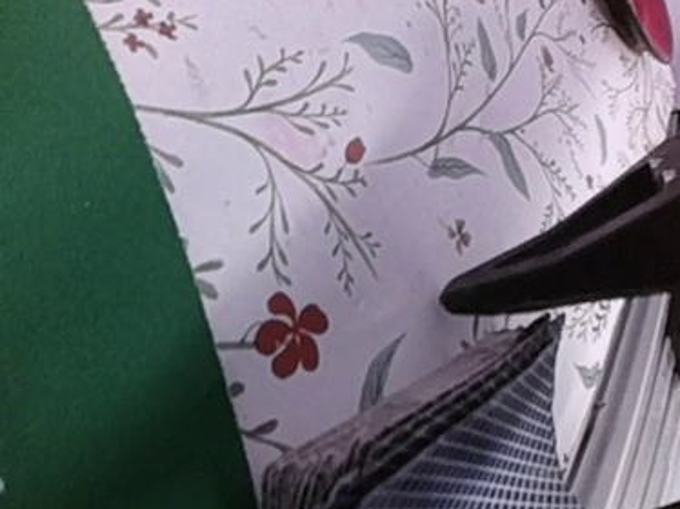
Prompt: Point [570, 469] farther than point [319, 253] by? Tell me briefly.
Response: 0.075 m more distance.

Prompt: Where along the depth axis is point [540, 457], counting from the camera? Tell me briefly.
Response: About 0.136 m.

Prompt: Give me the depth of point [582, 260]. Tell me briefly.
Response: Maybe 0.123 m.

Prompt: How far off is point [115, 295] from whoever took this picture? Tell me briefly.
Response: Looks like 0.094 m.

